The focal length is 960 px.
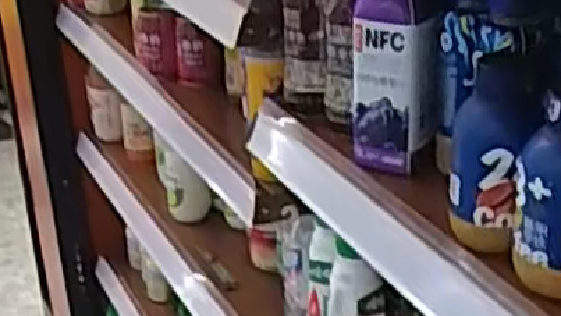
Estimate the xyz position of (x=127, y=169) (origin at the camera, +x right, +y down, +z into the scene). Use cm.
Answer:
(-31.4, 2.3, 198.5)

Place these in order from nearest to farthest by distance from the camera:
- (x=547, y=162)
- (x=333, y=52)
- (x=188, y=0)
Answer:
(x=547, y=162), (x=333, y=52), (x=188, y=0)

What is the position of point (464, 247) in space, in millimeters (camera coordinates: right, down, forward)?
(134, 65, 699)

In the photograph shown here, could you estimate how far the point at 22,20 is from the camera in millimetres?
2128

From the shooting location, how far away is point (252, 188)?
1.096 meters

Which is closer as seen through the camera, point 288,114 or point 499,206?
point 499,206

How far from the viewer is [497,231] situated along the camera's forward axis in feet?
2.242

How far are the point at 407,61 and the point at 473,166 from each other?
0.499 feet

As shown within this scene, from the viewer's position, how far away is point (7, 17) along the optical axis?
2208 mm

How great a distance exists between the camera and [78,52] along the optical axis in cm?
190.7

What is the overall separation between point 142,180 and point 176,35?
580 mm

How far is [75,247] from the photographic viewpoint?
231.5 cm

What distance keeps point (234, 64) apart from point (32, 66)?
3.438 feet

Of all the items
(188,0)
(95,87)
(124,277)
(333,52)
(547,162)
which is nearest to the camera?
(547,162)

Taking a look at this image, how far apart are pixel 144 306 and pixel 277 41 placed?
1.298m

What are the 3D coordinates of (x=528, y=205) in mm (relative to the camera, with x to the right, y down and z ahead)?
(162, 31, 622)

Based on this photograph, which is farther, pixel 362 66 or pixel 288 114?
pixel 288 114

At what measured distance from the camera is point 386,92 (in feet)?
2.665

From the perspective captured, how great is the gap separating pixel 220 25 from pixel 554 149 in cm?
53.0

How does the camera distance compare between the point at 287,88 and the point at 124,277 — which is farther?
the point at 124,277

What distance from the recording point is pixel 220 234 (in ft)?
5.273

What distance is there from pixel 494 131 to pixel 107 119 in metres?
1.404

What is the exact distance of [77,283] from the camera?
7.723ft
